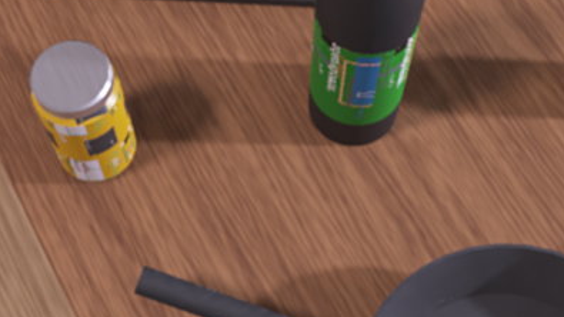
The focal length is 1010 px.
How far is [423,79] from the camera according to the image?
87.5 cm

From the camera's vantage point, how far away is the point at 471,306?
78.7cm

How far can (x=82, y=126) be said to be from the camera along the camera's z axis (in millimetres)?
736

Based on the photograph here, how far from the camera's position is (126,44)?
34.90 inches

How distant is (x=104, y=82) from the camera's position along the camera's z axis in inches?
28.65

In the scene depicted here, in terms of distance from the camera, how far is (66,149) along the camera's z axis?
30.51 inches

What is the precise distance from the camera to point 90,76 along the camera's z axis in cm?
73.0
